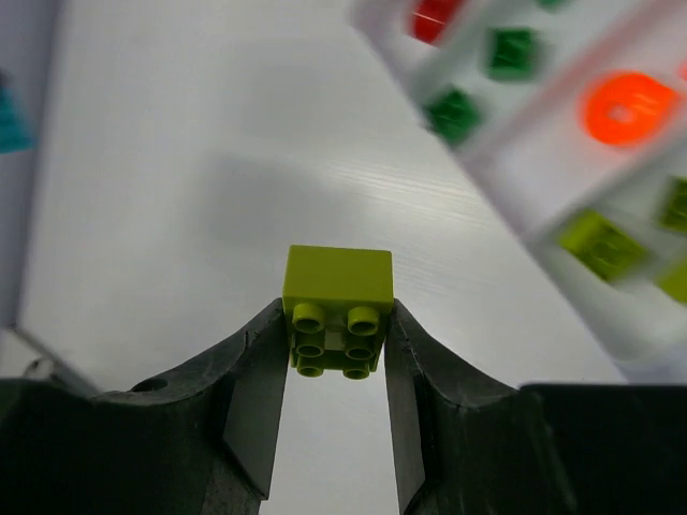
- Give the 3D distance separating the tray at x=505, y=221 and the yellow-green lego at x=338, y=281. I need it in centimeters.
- 23.7 cm
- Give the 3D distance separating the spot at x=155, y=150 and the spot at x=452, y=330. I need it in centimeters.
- 46.5 cm
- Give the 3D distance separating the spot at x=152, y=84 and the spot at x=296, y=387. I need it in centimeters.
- 45.9 cm
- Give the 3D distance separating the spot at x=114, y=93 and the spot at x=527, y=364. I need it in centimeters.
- 67.1 cm
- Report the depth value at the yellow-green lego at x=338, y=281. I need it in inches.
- 5.2 in
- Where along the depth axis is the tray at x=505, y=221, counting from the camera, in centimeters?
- 33.0 cm
